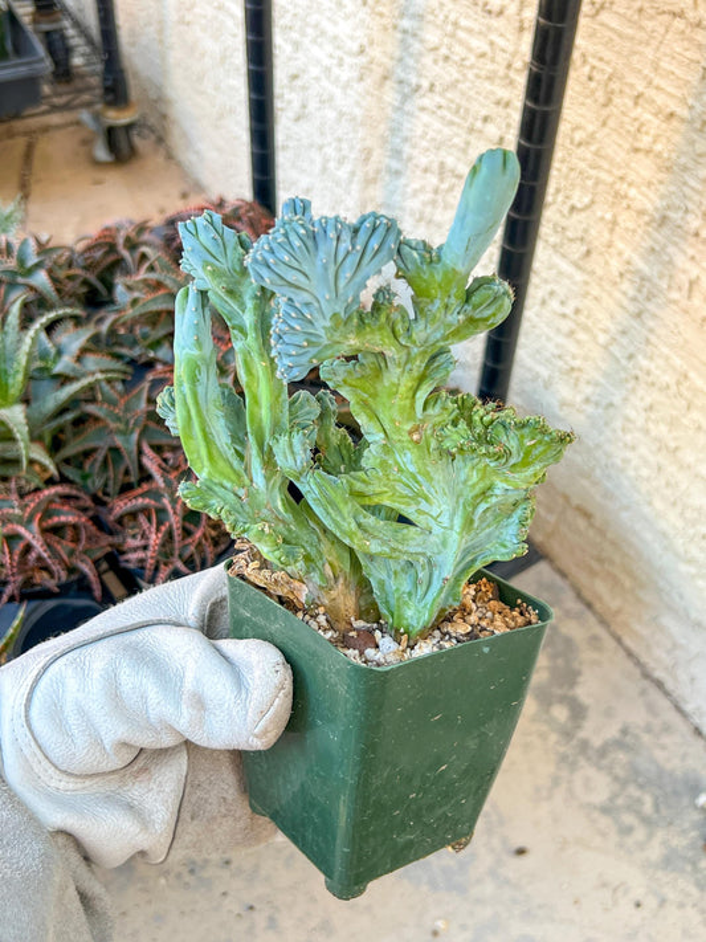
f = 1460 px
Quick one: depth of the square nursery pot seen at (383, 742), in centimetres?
roughly 47.2 centimetres
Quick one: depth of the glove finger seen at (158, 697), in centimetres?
roughly 50.7 centimetres
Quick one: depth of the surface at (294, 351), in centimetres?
roughly 41.8 centimetres
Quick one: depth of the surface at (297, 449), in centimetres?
roughly 45.5 centimetres
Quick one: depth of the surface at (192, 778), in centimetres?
roughly 54.7 centimetres
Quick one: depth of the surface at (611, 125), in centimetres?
roughly 65.8 centimetres
